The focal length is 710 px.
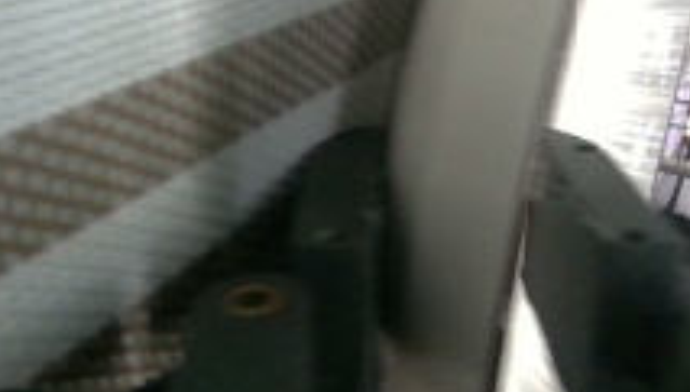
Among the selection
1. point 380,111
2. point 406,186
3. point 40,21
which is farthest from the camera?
point 380,111

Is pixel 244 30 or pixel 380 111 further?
pixel 380 111

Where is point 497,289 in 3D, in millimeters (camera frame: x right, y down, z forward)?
(16, 9, 71)

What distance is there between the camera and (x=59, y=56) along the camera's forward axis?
2.32 inches

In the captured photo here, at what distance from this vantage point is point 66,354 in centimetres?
6.4

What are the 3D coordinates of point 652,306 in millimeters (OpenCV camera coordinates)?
(31, 11, 70)

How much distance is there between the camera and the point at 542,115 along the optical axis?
6.8 centimetres

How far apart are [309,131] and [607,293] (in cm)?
4.0

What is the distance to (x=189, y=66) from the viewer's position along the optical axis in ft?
0.236

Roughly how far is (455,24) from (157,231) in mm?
38

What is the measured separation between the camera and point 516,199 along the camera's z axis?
6.9 centimetres

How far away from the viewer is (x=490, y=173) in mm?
71

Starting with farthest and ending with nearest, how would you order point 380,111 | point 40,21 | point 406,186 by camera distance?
1. point 380,111
2. point 406,186
3. point 40,21

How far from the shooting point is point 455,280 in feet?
0.242

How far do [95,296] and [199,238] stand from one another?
14mm

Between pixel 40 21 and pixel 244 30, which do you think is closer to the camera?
pixel 40 21

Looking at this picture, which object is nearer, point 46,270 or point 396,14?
point 46,270

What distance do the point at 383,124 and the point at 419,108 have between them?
0.023 metres

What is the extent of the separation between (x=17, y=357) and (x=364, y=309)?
31mm

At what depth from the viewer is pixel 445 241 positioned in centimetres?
7.4

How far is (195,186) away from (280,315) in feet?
0.071

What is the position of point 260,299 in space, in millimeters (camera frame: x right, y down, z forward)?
(-8, 10, 67)

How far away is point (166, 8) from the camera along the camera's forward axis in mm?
67
